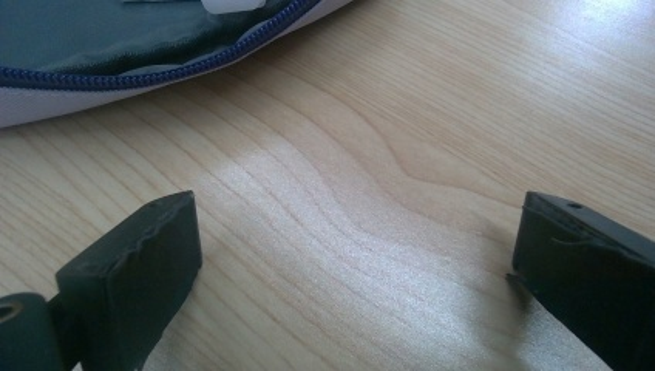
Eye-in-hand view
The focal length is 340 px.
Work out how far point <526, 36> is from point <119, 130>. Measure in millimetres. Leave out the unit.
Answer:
165
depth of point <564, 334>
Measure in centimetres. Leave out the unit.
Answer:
9
